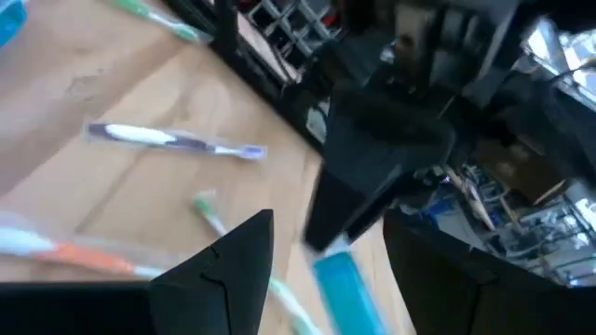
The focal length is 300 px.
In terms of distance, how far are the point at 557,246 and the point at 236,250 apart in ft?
20.984

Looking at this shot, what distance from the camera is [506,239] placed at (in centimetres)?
523.3

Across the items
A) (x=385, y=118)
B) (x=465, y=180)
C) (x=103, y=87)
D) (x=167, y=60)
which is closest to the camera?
(x=385, y=118)

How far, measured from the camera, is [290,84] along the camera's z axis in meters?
0.491

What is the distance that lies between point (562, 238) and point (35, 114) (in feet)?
21.032

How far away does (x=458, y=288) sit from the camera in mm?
64

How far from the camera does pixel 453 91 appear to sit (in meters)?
0.129

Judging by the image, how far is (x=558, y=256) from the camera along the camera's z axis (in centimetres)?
475.0

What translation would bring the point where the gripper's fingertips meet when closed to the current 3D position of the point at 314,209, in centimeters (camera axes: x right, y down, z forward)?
(-0.3, 0.1, 3.6)

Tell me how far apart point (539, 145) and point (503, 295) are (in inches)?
4.84

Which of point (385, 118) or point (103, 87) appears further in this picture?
point (103, 87)

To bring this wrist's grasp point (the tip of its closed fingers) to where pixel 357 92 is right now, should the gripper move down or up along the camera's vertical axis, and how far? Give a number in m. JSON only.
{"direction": "up", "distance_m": 0.053}

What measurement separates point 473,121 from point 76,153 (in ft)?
0.873

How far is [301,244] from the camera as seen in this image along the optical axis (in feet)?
1.221

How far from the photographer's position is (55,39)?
9.97 inches

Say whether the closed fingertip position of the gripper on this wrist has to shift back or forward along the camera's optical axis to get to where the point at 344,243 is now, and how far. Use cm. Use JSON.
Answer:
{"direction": "forward", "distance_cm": 5.7}

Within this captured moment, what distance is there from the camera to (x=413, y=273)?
8.4 cm

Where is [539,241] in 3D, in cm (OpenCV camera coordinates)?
(398.9, 121.1, 492.4)

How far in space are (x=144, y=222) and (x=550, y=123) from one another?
0.269 m

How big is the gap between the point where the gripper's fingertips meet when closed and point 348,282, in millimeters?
58

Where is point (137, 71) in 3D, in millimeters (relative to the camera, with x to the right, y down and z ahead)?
(-166, -100, 305)

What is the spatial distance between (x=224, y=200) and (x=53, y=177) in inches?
5.71

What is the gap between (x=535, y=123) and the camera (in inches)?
5.71

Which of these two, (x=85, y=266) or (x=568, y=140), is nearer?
(x=568, y=140)

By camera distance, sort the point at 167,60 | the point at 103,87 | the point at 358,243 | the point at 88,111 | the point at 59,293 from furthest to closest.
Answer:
1. the point at 358,243
2. the point at 167,60
3. the point at 103,87
4. the point at 88,111
5. the point at 59,293

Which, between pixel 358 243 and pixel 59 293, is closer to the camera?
pixel 59 293

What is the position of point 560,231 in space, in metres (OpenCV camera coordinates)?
(4.172, 1.003, 4.745)
